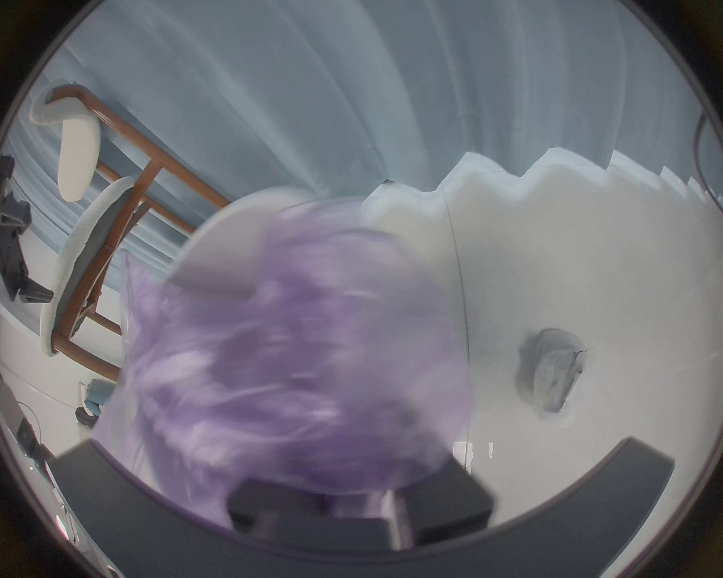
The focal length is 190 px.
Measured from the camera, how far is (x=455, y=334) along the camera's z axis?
250 mm

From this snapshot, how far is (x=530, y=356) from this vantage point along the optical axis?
0.188 metres

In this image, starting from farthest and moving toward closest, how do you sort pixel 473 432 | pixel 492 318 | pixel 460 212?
pixel 460 212 > pixel 492 318 > pixel 473 432

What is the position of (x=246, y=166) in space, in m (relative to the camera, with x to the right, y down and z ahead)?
(-0.239, -0.255, 0.331)

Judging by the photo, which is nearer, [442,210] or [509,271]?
[509,271]

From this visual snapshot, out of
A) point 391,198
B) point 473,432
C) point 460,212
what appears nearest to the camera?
point 473,432

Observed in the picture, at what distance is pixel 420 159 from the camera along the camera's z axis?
0.937ft

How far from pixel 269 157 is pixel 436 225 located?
370 mm

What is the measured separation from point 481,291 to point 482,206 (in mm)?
161

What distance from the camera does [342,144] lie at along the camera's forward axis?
0.288m

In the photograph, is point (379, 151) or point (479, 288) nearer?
point (479, 288)

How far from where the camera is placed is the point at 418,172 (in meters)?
0.316

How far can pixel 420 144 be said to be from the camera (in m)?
0.255

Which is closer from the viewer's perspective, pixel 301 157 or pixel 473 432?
pixel 473 432

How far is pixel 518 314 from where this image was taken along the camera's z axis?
0.216 m

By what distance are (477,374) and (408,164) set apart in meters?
0.355

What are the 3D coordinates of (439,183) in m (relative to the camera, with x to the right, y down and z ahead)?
(0.144, -0.193, 0.316)

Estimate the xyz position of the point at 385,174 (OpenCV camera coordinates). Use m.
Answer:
(0.053, -0.240, 0.373)

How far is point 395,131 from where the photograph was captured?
26.1 centimetres

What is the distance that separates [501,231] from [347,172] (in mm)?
285

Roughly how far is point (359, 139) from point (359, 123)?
3.0 cm

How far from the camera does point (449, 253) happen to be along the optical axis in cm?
29.2

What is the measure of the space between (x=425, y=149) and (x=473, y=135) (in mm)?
141
